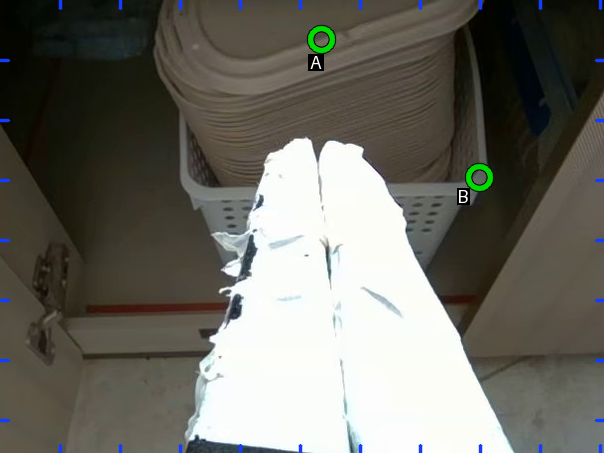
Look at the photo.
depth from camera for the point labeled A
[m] 0.44 meters
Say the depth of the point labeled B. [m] 0.53 meters
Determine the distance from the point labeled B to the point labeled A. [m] 0.18 meters
